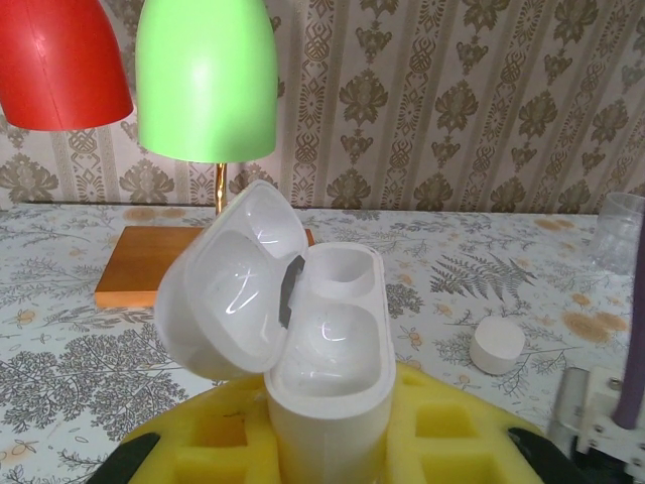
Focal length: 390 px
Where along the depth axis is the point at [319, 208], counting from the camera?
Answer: About 60.1 cm
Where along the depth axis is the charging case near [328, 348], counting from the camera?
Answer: About 7.0 cm
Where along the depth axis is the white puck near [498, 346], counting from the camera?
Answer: About 33.6 cm
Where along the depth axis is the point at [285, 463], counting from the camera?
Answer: About 6.3 cm
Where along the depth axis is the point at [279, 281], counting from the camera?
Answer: About 7.8 cm
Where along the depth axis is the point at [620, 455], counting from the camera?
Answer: About 15.5 cm
